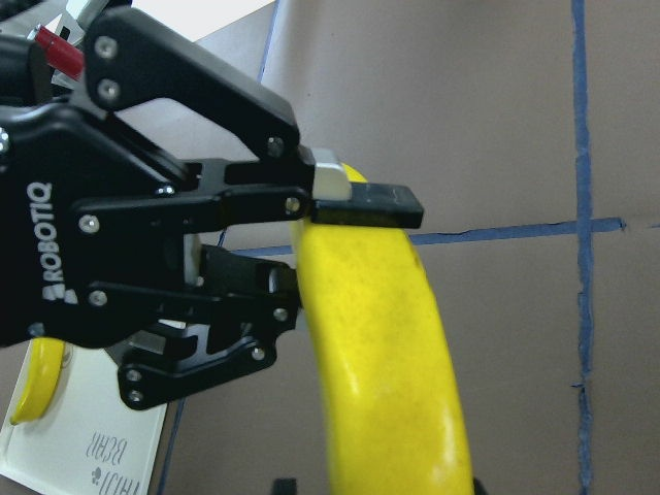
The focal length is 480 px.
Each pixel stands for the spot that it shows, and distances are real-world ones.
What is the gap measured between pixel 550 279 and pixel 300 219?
253mm

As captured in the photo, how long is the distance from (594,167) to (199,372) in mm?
316

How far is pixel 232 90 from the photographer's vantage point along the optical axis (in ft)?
0.422

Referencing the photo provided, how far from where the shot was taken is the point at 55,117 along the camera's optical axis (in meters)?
0.128

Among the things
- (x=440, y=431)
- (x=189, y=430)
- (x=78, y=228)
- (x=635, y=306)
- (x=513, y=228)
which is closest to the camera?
(x=440, y=431)

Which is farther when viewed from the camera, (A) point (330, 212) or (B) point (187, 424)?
(B) point (187, 424)

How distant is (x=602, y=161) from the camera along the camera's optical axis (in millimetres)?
347

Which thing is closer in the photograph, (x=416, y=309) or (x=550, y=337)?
(x=416, y=309)

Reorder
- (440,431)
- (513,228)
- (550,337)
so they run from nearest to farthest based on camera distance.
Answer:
(440,431), (550,337), (513,228)

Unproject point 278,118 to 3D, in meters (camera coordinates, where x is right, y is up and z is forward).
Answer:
(-0.015, 0.036, 0.134)

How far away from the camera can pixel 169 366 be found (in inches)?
6.84

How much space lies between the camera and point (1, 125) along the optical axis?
0.127 meters

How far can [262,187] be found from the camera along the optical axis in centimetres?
14.7

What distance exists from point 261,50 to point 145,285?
0.601 m

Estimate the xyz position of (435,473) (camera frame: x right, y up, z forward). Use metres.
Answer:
(0.025, -0.055, 0.115)

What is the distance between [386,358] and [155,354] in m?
0.092

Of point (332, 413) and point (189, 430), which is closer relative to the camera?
point (332, 413)

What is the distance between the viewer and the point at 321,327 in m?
0.135

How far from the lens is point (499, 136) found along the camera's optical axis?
0.404 m

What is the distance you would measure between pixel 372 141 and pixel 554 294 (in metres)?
0.237

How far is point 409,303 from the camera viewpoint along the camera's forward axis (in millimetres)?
140

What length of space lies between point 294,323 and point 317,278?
0.125ft

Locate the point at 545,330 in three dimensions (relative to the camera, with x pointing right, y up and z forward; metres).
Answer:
(0.148, -0.059, 0.330)
